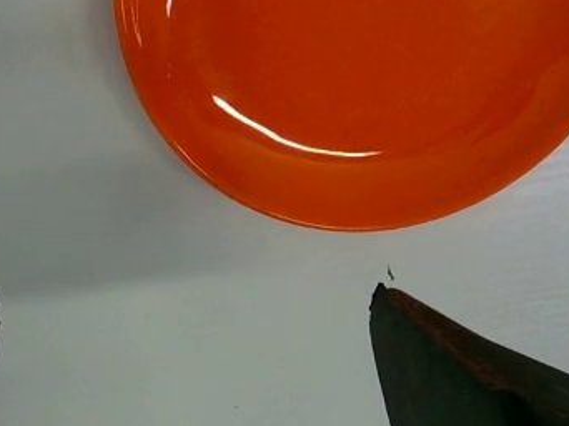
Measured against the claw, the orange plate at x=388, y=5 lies right.
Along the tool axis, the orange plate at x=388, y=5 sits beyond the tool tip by 0.096 m.
